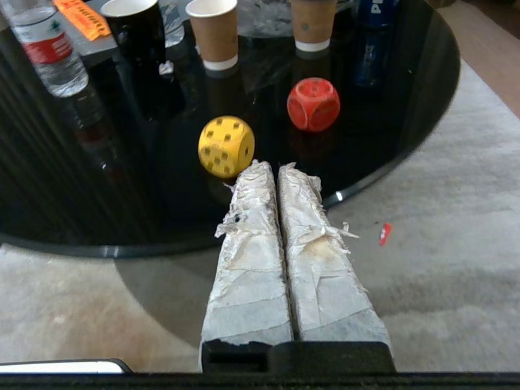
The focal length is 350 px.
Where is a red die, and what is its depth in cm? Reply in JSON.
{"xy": [313, 104], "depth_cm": 41.9}
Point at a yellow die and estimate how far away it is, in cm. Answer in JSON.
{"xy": [226, 146], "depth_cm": 37.8}
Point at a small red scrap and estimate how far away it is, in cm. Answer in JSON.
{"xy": [384, 234], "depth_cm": 83.8}
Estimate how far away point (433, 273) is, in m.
0.760
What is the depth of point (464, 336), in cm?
66.9
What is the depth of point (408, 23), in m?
0.609
